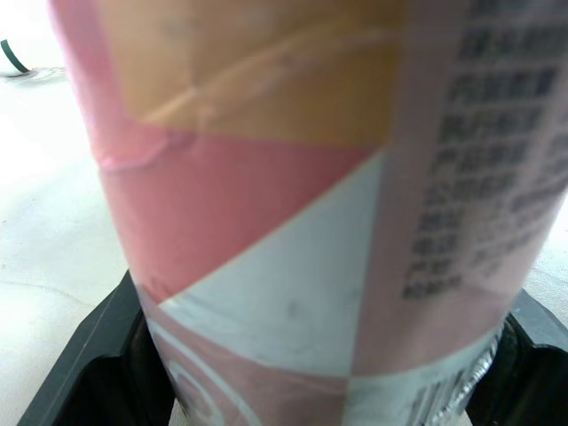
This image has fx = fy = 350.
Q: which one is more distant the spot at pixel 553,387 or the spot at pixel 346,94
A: My answer is the spot at pixel 553,387.
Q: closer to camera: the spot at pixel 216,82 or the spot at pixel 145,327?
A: Going with the spot at pixel 216,82.
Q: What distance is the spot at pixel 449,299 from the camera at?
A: Estimated at 5.1 cm.
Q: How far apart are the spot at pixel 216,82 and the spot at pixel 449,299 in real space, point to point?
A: Roughly 4.4 cm in a straight line.
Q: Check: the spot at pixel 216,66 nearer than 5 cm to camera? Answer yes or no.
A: Yes
